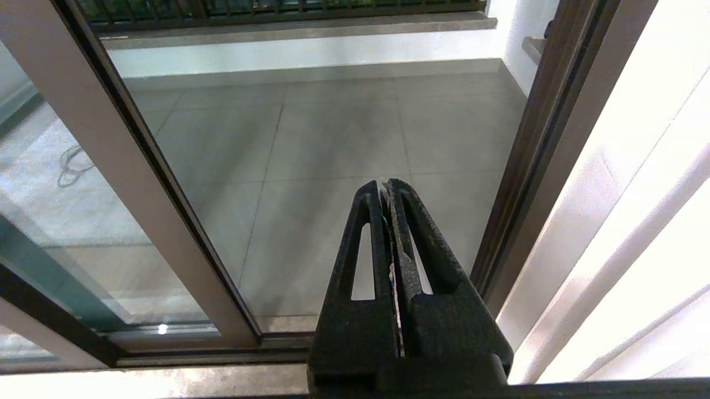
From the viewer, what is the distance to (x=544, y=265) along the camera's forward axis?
1.516ft

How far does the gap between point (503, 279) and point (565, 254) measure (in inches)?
6.35

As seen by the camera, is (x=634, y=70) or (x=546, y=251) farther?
(x=546, y=251)

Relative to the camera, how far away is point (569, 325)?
0.434m

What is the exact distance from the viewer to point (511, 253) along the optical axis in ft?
1.664

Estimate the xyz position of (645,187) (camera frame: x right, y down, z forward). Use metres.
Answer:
(0.243, -0.012, 0.290)

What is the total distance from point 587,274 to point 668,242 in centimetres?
10.4

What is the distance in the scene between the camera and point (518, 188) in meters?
0.445

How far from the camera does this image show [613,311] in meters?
0.367

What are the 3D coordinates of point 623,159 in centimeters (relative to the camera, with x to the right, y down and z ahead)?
(23.7, -3.7, 30.7)

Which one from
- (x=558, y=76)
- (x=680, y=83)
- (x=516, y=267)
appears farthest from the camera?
(x=516, y=267)

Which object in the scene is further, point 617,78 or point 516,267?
point 516,267

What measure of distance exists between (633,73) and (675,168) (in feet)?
0.275

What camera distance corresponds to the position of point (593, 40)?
30.2 centimetres

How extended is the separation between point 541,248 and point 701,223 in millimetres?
206

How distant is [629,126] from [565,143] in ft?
0.219

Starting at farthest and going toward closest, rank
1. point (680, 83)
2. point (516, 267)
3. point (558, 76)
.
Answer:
point (516, 267) > point (558, 76) > point (680, 83)

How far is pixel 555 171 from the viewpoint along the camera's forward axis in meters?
0.384

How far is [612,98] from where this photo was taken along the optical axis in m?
0.306

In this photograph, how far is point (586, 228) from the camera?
0.368 metres

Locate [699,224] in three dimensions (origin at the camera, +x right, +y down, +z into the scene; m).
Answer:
(0.266, 0.017, 0.268)

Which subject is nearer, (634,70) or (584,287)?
(634,70)

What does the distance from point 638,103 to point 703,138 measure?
0.057 m
